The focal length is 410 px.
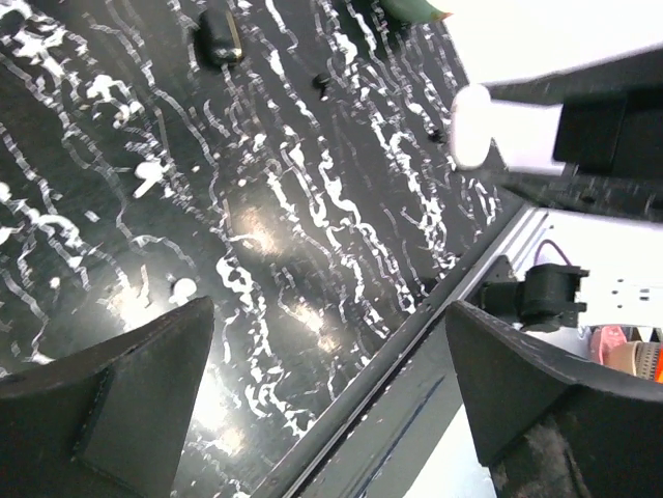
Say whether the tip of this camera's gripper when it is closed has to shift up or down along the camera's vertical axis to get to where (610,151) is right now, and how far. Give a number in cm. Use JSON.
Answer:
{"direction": "up", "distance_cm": 8.0}

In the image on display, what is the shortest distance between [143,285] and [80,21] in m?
0.234

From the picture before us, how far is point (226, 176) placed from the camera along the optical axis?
16.06 inches

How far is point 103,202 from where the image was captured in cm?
33.7

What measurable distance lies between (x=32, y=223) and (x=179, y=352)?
270 millimetres

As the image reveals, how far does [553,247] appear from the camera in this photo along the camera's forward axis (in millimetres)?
826

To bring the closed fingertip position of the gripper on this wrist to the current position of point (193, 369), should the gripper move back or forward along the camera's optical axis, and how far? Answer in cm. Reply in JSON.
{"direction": "back", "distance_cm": 2.1}

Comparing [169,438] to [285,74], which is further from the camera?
[285,74]

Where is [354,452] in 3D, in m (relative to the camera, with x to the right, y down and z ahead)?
(0.025, 0.228, 0.458)

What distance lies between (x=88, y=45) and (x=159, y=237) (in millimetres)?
175

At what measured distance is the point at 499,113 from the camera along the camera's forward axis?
765 mm

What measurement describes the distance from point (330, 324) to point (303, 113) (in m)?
0.248

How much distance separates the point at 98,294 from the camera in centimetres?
32.6

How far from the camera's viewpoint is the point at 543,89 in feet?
0.762

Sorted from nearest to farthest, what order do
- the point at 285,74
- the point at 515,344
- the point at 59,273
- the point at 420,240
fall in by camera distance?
the point at 515,344 < the point at 59,273 < the point at 285,74 < the point at 420,240

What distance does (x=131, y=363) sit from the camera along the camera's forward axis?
8.8 cm

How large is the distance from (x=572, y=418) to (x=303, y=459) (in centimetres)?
40.5

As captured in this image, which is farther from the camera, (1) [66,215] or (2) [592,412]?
(1) [66,215]

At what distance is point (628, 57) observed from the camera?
21.0 cm

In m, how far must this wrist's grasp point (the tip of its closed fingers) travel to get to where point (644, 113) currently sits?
0.216

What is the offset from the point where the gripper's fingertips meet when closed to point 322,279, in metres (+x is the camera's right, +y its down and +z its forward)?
(-0.010, 0.011, 0.315)

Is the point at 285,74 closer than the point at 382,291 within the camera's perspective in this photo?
Yes

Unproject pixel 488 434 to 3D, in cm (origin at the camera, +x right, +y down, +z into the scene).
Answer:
(4.2, 4.9, 10.8)

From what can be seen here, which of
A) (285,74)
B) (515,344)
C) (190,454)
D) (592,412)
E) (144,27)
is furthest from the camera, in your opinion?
(285,74)

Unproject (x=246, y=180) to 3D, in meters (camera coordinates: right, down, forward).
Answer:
(-0.091, -0.076, 0.421)

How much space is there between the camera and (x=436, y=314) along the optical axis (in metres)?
0.579

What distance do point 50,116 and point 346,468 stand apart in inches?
17.48
